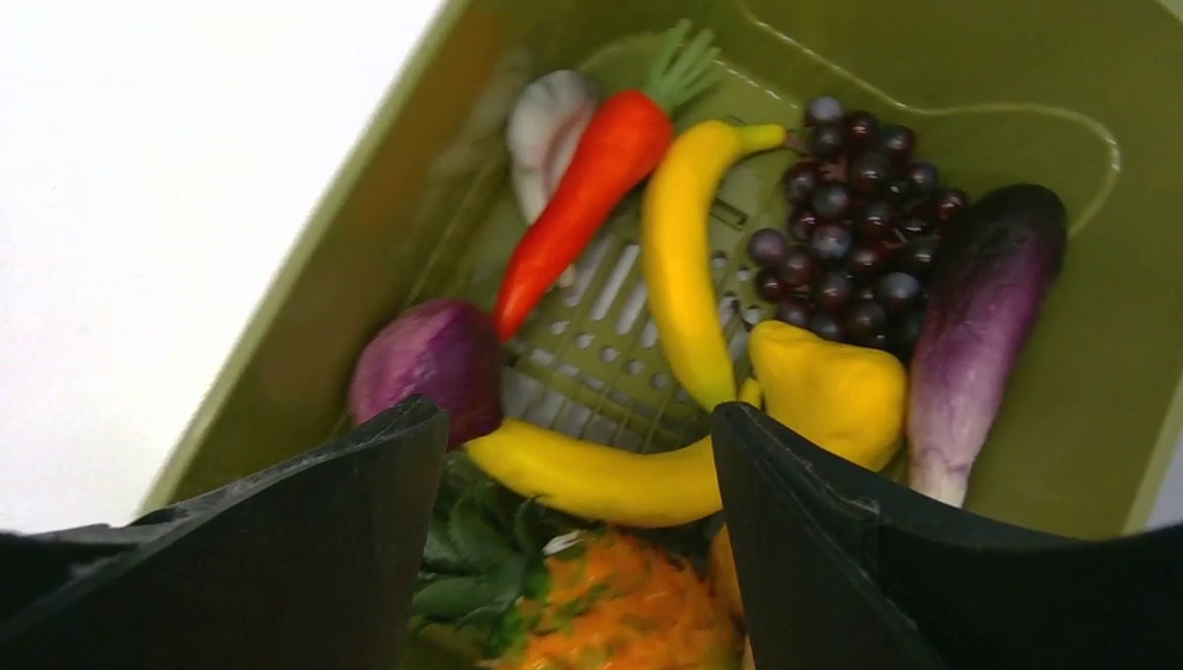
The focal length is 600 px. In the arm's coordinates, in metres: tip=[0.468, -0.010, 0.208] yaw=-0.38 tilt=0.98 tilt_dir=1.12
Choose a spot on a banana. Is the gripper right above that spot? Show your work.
Banana: at (716, 143)
Where the gripper would land: (546, 399)
Offset right in the picture: about 0.085 m
Offset up in the picture: about 0.133 m
Picture right, in the arm's axes = (cos(yaw), sin(yaw)) = (cos(-0.38), sin(-0.38)) = (0.929, -0.371)
Picture up, in the arm's axes = (-sin(yaw), cos(yaw)) = (0.371, 0.929)
Move = offset right * picture right + offset up * picture up = 0.085 * (0.929, -0.371) + 0.133 * (0.371, 0.929) = (0.128, 0.092) m
Goal = tip + move = (0.468, -0.010) + (0.128, 0.092) = (0.596, 0.082) m
Distance to move = sqrt(0.128^2 + 0.092^2) = 0.158 m
Lined up (within 0.02 m)? 0.158 >= 0.02, so no
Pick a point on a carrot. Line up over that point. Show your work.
Carrot: at (627, 140)
Where the gripper would land: (546, 399)
Offset right in the picture: about 0.035 m
Offset up in the picture: about 0.126 m
Picture right, in the arm's axes = (cos(yaw), sin(yaw)) = (cos(-0.38), sin(-0.38)) = (0.929, -0.371)
Picture up, in the arm's axes = (-sin(yaw), cos(yaw)) = (0.371, 0.929)
Move = offset right * picture right + offset up * picture up = 0.035 * (0.929, -0.371) + 0.126 * (0.371, 0.929) = (0.079, 0.104) m
Goal = tip + move = (0.468, -0.010) + (0.079, 0.104) = (0.547, 0.094) m
Distance to move = sqrt(0.079^2 + 0.104^2) = 0.131 m
Already lined up (within 0.02 m)? 0.131 >= 0.02, so no
